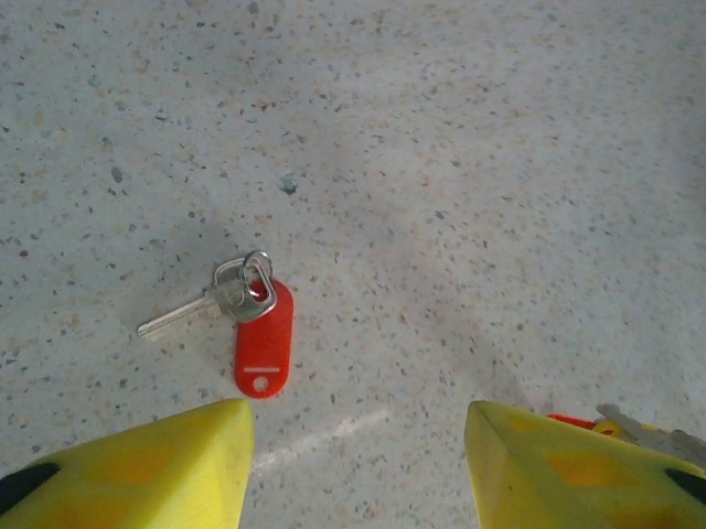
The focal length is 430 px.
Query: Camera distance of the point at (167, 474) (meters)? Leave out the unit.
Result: 0.06
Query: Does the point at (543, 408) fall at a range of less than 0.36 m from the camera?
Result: Yes
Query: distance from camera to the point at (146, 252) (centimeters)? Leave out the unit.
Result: 16
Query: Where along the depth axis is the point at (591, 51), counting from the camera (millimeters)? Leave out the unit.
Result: 231
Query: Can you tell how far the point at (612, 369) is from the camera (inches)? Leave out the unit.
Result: 10
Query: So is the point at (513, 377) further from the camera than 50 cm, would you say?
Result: No
